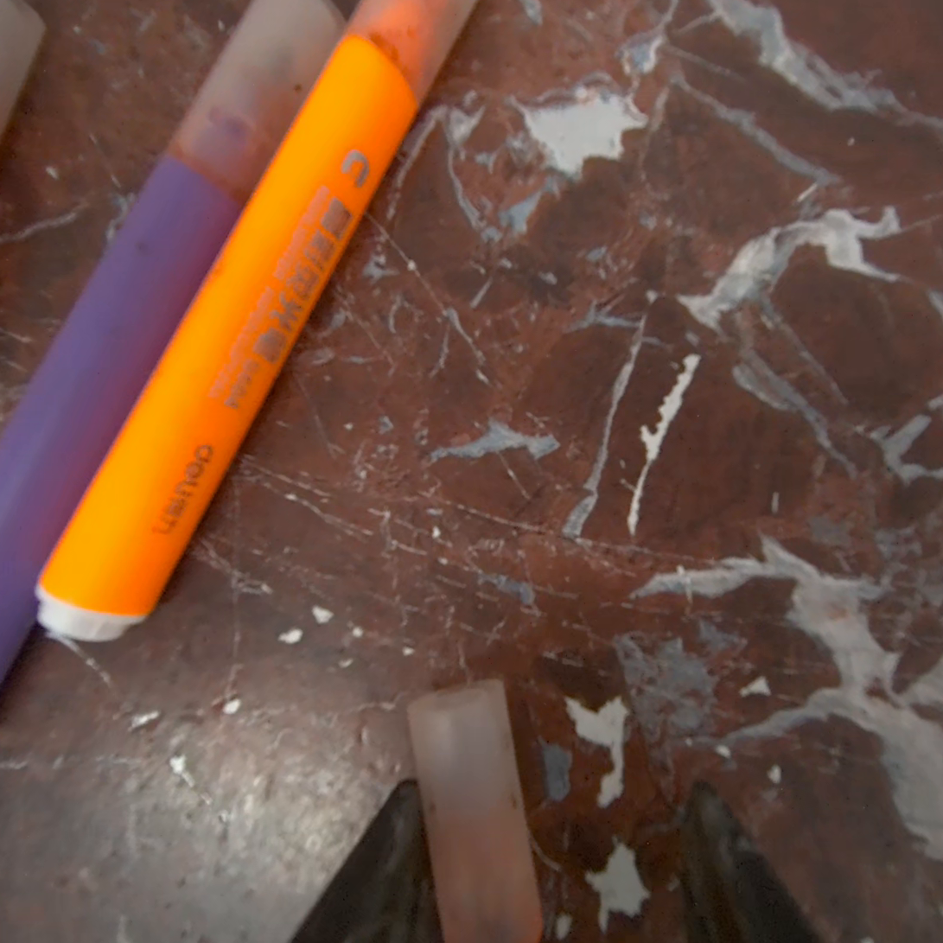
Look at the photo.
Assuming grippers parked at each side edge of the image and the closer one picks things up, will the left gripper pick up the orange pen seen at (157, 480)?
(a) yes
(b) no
(a)
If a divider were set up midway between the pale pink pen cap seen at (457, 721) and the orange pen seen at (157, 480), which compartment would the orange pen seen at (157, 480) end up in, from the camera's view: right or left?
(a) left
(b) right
(a)
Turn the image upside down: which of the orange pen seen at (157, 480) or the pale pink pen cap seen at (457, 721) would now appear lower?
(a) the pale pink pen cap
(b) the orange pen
(b)
